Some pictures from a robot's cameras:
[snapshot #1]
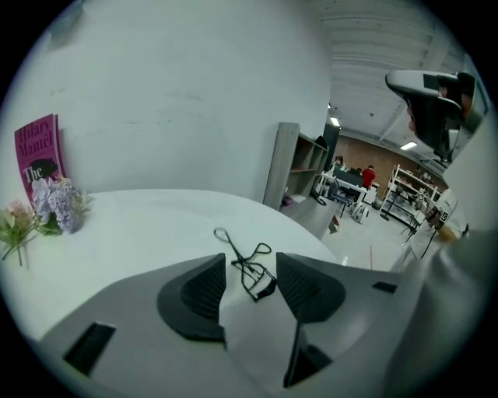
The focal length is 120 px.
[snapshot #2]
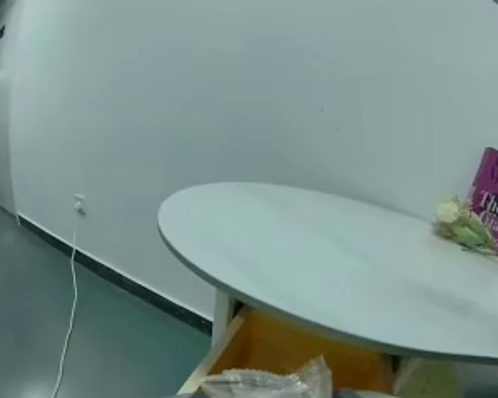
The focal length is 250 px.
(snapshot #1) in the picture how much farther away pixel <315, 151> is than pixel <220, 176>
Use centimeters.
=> 46.7
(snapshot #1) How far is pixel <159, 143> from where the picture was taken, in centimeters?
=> 29.0
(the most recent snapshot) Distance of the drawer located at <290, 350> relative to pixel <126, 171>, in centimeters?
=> 105.4
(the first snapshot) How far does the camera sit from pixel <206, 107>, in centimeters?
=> 33.4
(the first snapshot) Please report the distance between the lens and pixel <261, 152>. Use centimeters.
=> 61.9
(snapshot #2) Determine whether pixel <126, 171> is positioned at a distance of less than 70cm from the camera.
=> no
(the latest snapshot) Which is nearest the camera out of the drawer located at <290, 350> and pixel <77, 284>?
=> drawer located at <290, 350>
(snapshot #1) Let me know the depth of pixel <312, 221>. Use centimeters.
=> 84.2
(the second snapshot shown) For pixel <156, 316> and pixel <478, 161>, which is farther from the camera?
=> pixel <156, 316>
